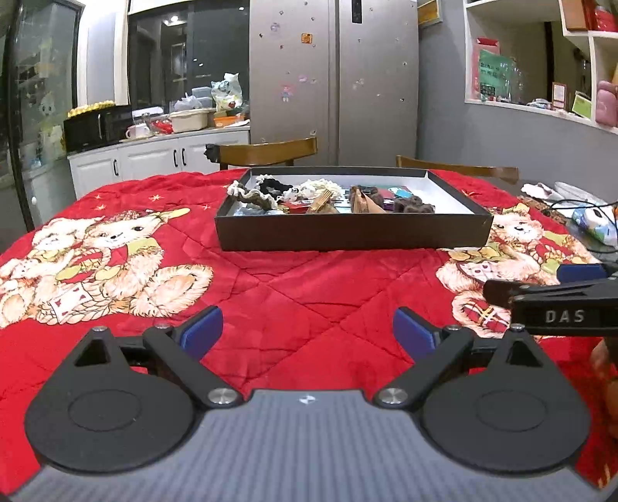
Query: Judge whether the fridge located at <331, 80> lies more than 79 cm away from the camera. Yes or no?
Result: Yes.
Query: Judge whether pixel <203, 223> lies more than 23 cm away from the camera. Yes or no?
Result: Yes.
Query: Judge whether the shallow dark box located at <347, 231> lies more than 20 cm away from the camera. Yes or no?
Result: Yes.
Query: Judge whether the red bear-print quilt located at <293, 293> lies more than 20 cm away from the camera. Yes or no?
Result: Yes.
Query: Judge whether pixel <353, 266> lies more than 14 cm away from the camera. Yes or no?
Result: Yes.
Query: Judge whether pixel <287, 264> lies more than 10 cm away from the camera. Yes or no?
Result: Yes.
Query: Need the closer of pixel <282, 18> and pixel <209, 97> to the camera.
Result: Pixel <282, 18>.
